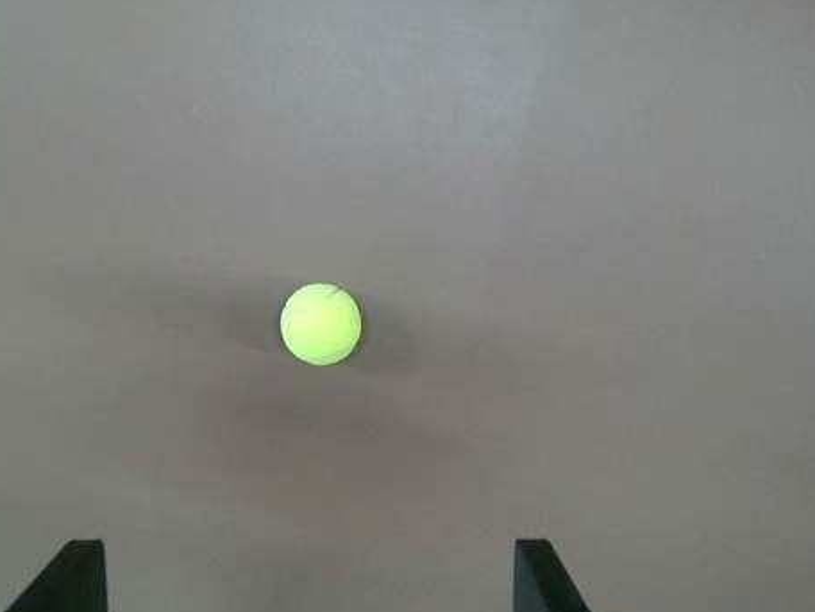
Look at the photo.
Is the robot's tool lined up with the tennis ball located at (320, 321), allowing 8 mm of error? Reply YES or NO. NO
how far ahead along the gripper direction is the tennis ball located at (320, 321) 0.384 m along the approach axis.
